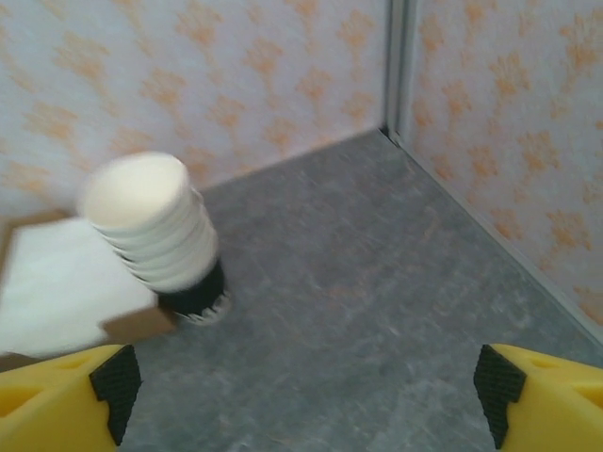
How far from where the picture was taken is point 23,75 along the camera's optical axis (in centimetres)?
42.1

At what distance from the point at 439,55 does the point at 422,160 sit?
0.606ft

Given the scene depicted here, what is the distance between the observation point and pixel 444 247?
45.8 centimetres

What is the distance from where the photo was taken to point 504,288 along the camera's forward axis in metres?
0.411

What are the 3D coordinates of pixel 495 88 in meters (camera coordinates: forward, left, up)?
(0.433, -0.225, 0.160)

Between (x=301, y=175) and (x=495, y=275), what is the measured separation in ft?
1.003

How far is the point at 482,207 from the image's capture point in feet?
1.754

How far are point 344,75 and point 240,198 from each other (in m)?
0.253

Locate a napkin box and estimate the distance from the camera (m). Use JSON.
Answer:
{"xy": [57, 283], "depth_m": 0.439}

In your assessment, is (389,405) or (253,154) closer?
(389,405)

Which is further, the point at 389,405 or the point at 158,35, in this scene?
the point at 158,35

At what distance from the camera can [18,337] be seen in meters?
0.385

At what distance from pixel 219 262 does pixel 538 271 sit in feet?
1.219

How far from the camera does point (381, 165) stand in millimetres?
574

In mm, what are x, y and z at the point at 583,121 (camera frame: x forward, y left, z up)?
(348, -266, 97)

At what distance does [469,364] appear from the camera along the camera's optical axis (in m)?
0.362

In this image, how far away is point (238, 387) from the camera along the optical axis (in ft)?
1.228

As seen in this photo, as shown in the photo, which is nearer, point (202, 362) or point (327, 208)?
point (202, 362)
